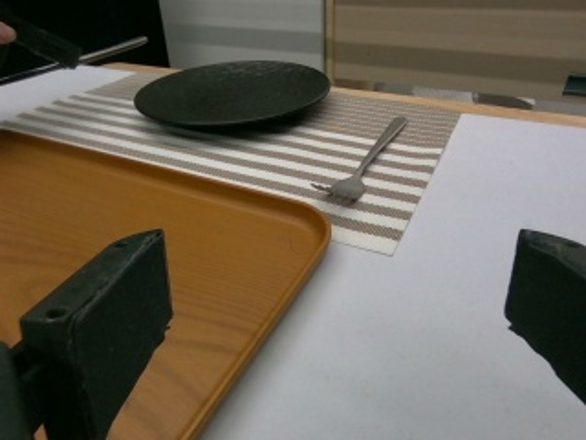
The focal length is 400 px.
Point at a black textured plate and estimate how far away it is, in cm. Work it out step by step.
Location: (240, 92)
Opposite edges: (134, 103), (329, 84)
Size in pixels = sqrt((329 - 134)^2 + (103 - 84)^2) = 196 px
Actual size: about 20.3 cm
Depth = focal length * actual size / size in pixels = 400 * 20.3 / 196 = 41.4 cm
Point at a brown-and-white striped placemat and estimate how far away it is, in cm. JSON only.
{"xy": [277, 158], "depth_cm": 33.7}
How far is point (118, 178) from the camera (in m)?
0.31
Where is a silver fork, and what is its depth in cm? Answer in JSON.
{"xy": [348, 187], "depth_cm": 29.0}
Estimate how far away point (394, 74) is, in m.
1.44
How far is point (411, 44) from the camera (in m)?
1.36
